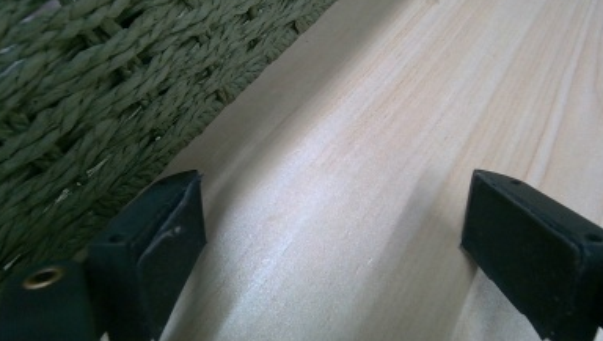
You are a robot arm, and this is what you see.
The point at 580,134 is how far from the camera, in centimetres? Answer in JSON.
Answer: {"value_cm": 12.3}
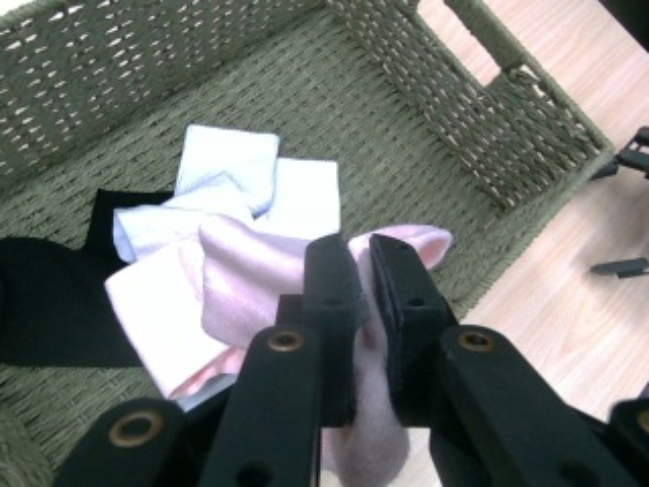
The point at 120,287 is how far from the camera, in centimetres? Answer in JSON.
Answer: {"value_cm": 24.7}
